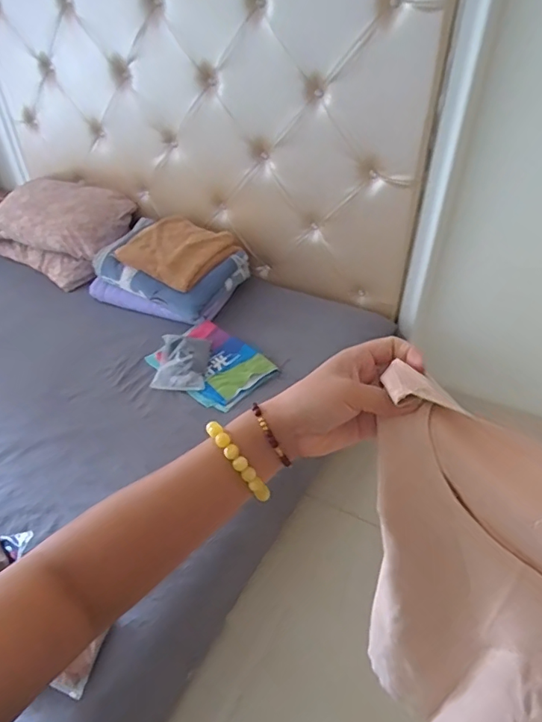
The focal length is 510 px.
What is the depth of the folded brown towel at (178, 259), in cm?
188.3
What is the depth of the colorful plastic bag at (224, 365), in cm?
167.0
